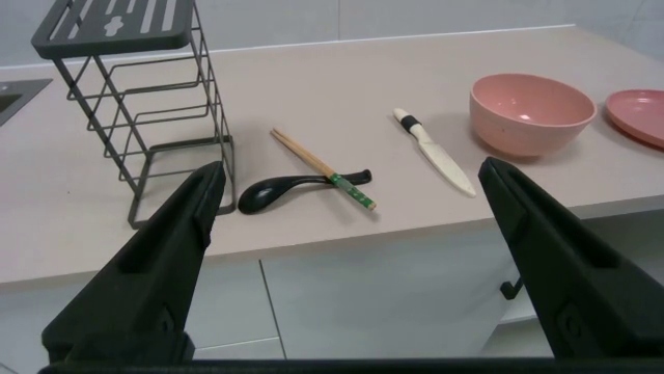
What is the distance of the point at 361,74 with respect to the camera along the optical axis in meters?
0.67

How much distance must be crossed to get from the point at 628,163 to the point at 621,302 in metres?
0.51

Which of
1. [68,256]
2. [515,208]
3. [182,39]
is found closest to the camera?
[515,208]

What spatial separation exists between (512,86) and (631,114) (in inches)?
8.62

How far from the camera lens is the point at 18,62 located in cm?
74.4

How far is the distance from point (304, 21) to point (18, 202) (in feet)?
2.05

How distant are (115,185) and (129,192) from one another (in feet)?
0.09

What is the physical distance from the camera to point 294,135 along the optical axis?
1.679 feet

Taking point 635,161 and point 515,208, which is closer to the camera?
point 515,208

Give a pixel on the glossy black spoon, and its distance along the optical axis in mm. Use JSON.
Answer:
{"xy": [273, 192], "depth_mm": 388}

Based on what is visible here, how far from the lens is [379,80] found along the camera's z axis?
0.65 m

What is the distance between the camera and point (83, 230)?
0.39 m

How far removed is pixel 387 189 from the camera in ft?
1.37

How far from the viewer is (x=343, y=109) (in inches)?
22.30

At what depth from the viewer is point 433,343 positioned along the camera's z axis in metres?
0.64

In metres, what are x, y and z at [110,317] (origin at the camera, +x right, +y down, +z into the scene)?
(-0.044, 0.025, 0.067)

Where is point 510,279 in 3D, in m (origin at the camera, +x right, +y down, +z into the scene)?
(0.270, 0.130, 0.505)

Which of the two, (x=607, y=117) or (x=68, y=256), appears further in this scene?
(x=607, y=117)
